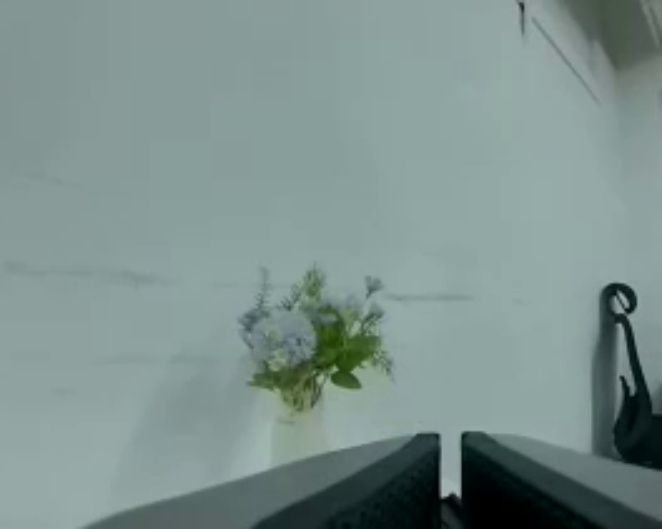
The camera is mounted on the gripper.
What's the distance from my viewpoint to the spot at (515,445)? [inches]
=> roughly 3.4 in
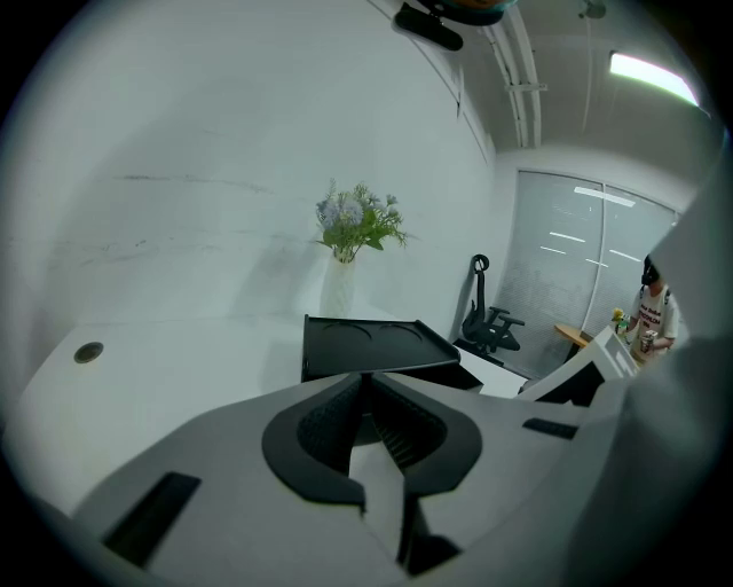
What's the distance from my viewpoint to the spot at (207,283)? [inches]
=> roughly 11.3 in
